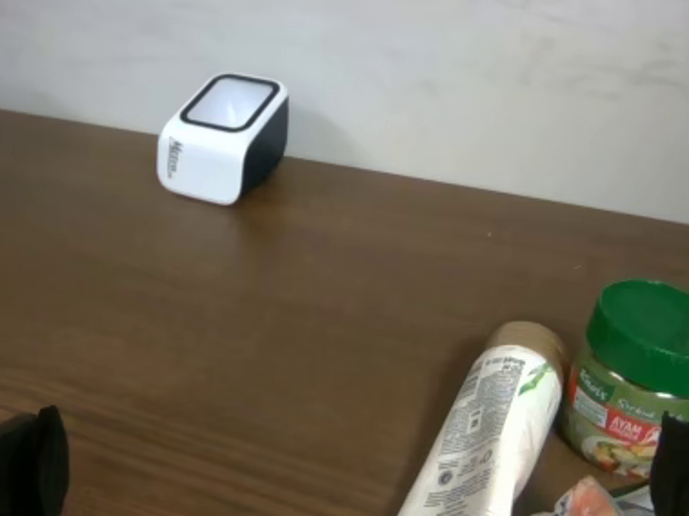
- Looking at this photo, what's the depth of the spot at (686, 251) (meters)?
- around 0.528 meters
- How much is the distance from the spot at (173, 251) to the spot at (686, 251) (meters)?
- around 0.448 meters
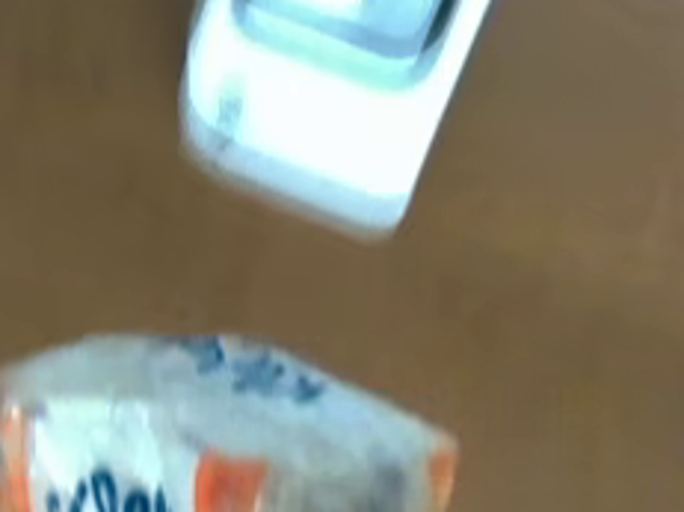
- Looking at this photo, what's the depth of the spot at (596, 57) (meters)?
- around 0.387 meters
- How much is the distance from the spot at (333, 75) to the spot at (564, 347) (meters)?
- around 0.128 meters
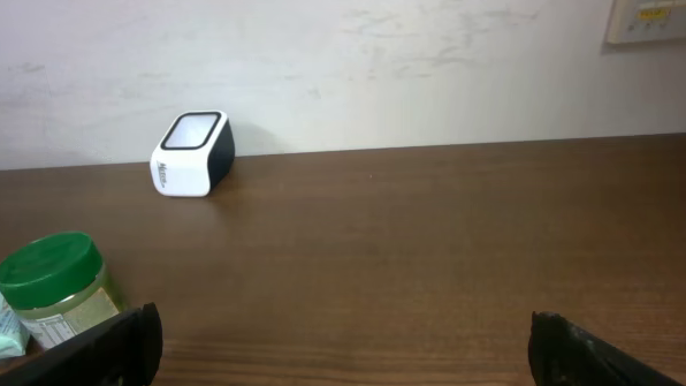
- Looking at this photo, what's the depth of the spot at (594, 313) (meters)?
- around 0.300 meters
- How much is the distance from the spot at (594, 313) to the spot at (21, 286) (meters)?
- around 0.431 meters
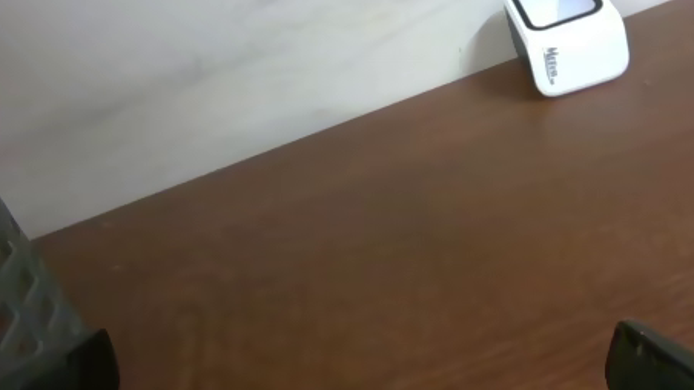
- Looking at this photo, what's the depth of the spot at (490, 166) (meters)?
- around 0.427 meters
- How much is the distance from the spot at (518, 56) to the spot at (197, 323) (meters)?
- around 0.452 meters
